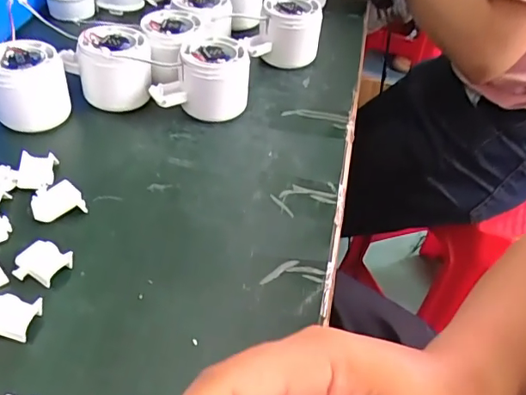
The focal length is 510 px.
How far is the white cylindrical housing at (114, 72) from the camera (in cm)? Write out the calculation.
Edge pixels: (115, 25), (115, 113)
Actual size: about 7.2 cm
Apparent size = 113 - 25 = 88 px
Depth = focal length * actual size / apparent size = 510 * 7.2 / 88 = 41.7 cm
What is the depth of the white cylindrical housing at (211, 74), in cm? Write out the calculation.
Edge pixels: (215, 37), (215, 122)
Actual size: about 7.1 cm
Apparent size = 122 - 37 = 85 px
Depth = focal length * actual size / apparent size = 510 * 7.1 / 85 = 42.6 cm
